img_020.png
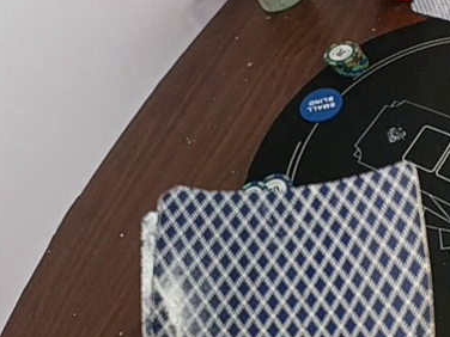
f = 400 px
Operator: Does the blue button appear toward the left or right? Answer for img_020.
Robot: right
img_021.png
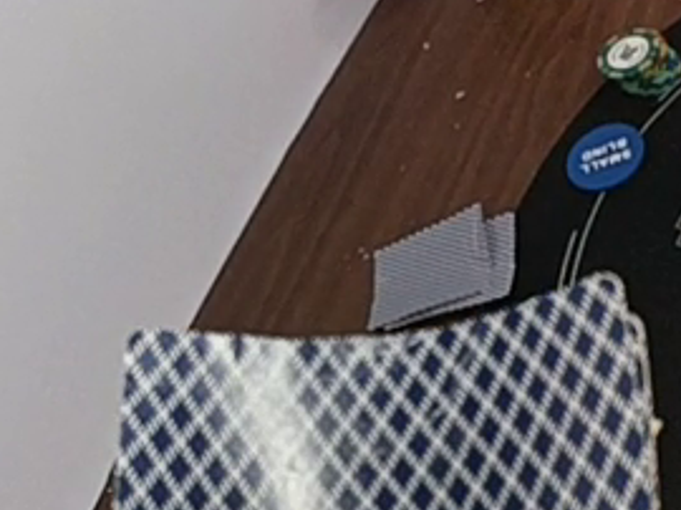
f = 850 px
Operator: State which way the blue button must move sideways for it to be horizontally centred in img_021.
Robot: left
